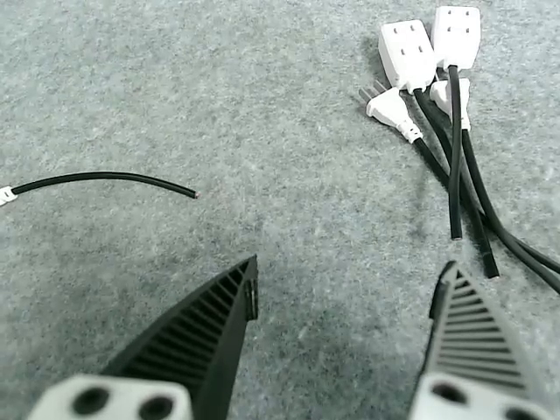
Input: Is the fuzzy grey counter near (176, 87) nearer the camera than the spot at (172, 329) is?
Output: no
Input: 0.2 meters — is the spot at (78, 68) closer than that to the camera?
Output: no
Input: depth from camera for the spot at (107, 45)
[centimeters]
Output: 33.5 centimeters
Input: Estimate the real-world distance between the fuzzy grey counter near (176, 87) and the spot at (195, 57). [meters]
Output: 0.034 meters
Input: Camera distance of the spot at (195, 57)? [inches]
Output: 12.4 inches
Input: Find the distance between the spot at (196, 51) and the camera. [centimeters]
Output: 31.8 centimeters
